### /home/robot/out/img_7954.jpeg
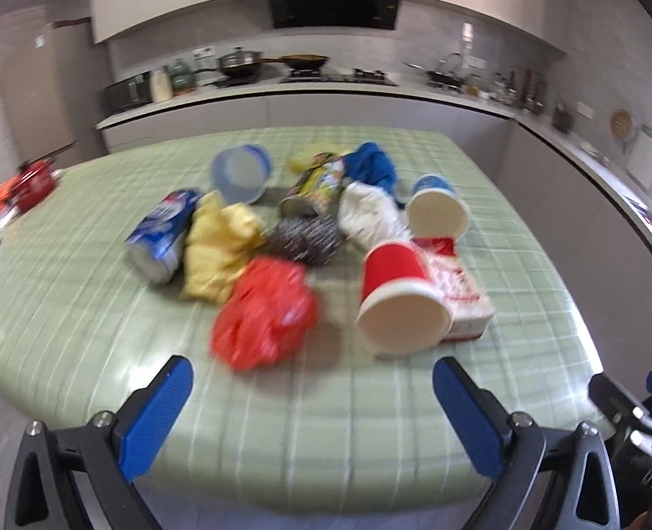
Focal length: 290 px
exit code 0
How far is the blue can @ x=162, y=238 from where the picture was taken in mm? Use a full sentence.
The blue can @ x=162, y=238 appears at a camera distance of 231 millimetres.
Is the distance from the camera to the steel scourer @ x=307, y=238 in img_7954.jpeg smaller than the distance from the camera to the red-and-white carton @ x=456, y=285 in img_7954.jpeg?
no
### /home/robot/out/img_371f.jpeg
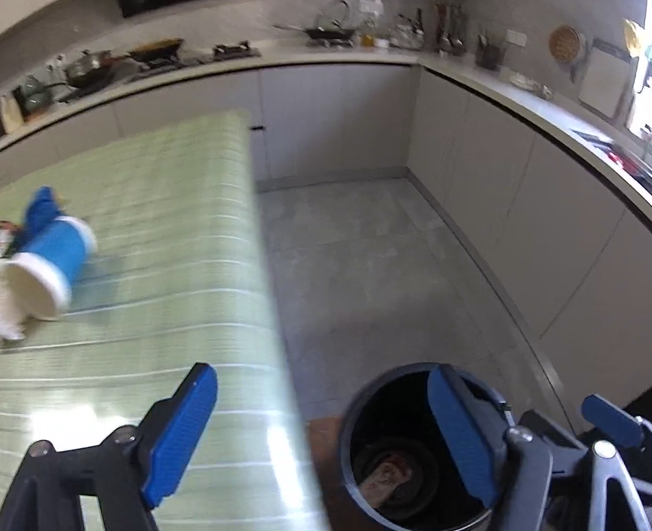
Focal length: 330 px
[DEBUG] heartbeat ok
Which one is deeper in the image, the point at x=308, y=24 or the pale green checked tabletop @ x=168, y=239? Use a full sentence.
Between the pale green checked tabletop @ x=168, y=239 and the point at x=308, y=24, the object deeper in the scene is the point at x=308, y=24.
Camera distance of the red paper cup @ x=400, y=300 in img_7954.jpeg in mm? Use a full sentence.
The depth at the red paper cup @ x=400, y=300 in img_7954.jpeg is 167 millimetres.
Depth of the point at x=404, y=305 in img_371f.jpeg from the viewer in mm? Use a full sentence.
The image puts the point at x=404, y=305 in img_371f.jpeg at a depth of 1276 millimetres.
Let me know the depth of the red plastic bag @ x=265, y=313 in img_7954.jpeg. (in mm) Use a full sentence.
Along the camera's viewing axis, the red plastic bag @ x=265, y=313 in img_7954.jpeg is 180 millimetres out.
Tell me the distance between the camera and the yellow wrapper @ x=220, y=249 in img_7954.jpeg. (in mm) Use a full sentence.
The camera is separated from the yellow wrapper @ x=220, y=249 in img_7954.jpeg by 255 millimetres.
